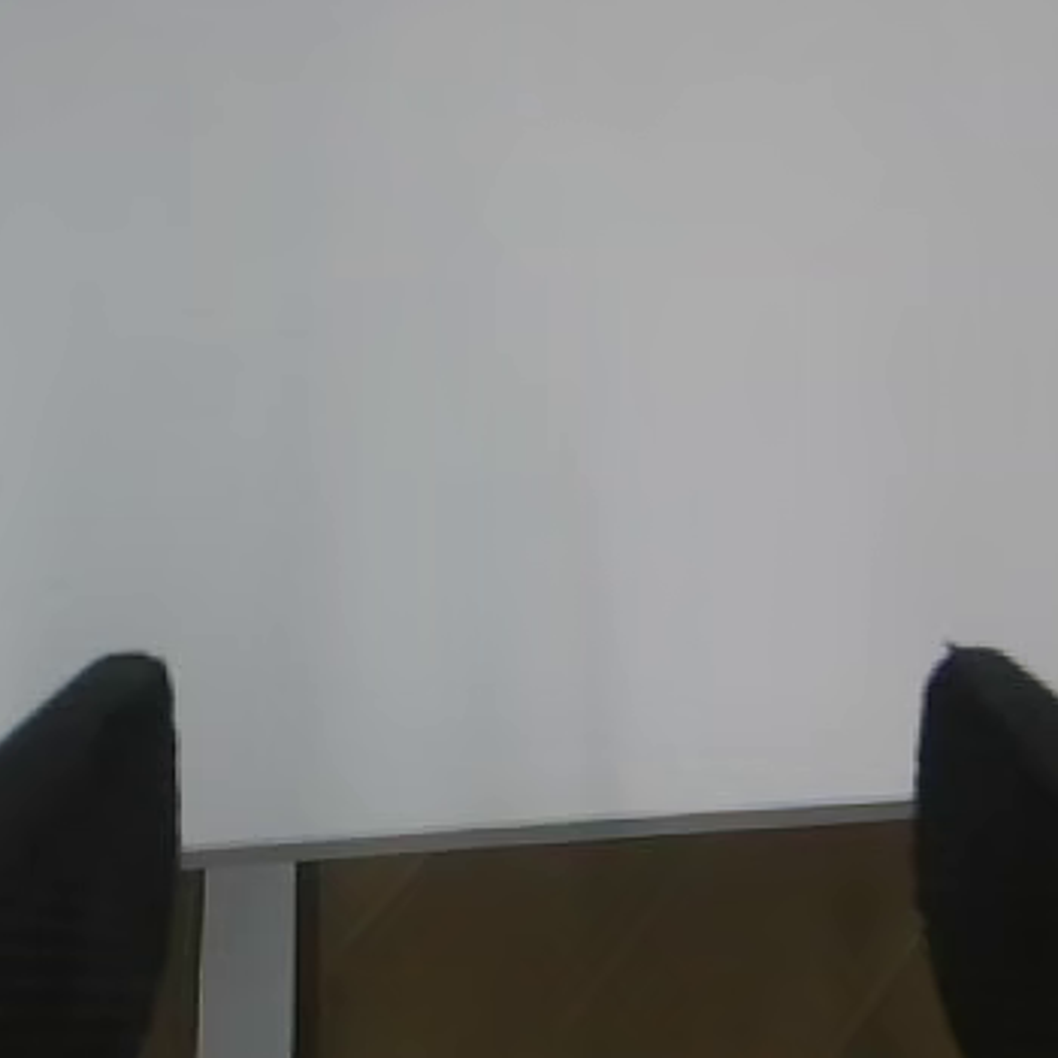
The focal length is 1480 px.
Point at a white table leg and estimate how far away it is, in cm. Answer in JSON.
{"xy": [246, 1005], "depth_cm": 102.5}
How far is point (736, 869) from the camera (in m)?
1.058
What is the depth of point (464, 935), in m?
1.047
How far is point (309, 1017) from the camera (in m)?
1.046
